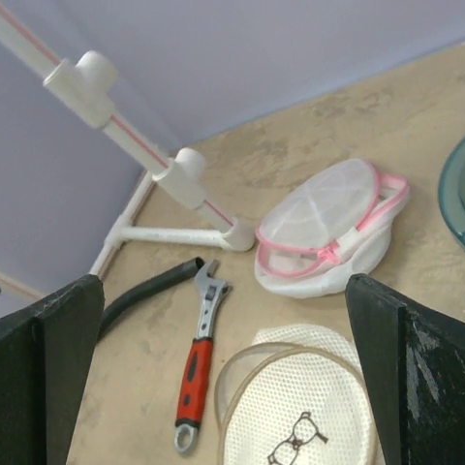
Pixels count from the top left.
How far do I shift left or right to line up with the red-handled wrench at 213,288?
left: 1.9 cm

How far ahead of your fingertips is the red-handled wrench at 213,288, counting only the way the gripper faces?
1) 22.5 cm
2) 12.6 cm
1)

